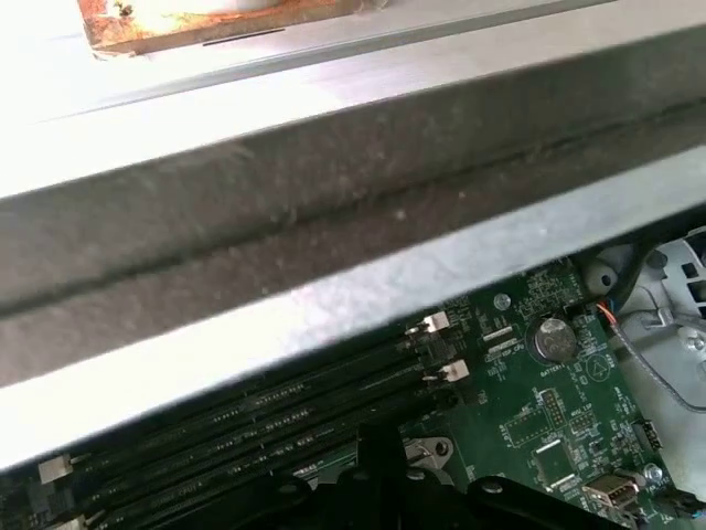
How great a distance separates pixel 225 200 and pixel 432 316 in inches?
5.96

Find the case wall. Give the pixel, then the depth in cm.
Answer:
(332,221), 3.7 cm

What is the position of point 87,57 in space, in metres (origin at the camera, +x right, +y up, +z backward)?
(-0.131, 0.104, -0.212)

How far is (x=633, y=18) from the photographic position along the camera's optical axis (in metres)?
0.28

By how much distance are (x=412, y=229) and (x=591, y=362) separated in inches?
7.88

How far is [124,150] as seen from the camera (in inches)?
8.05

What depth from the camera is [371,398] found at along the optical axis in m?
0.18

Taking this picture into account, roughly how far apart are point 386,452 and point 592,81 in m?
0.11

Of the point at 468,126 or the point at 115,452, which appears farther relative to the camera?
the point at 115,452

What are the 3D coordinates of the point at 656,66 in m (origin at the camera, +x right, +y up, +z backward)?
(0.032, 0.021, -0.045)

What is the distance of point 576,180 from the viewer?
1.66 inches

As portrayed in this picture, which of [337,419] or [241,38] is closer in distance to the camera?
[337,419]

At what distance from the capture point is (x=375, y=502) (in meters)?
0.09

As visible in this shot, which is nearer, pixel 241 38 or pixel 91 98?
pixel 91 98

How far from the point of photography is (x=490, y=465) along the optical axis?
0.598 feet

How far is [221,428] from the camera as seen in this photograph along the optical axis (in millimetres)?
166

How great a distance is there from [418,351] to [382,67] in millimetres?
156

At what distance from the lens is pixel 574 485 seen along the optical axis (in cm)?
18.6
